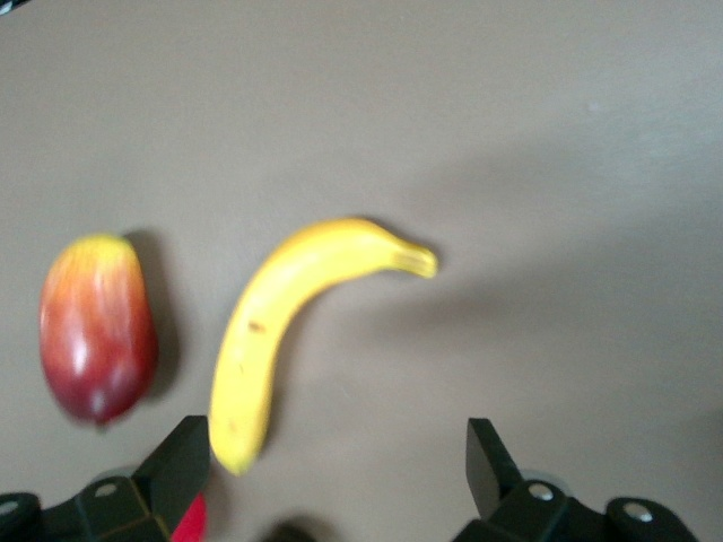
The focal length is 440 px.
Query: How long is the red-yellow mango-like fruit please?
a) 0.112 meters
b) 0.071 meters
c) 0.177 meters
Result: a
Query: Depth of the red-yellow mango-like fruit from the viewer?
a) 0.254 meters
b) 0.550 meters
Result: a
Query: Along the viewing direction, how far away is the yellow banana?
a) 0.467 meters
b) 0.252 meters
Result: b
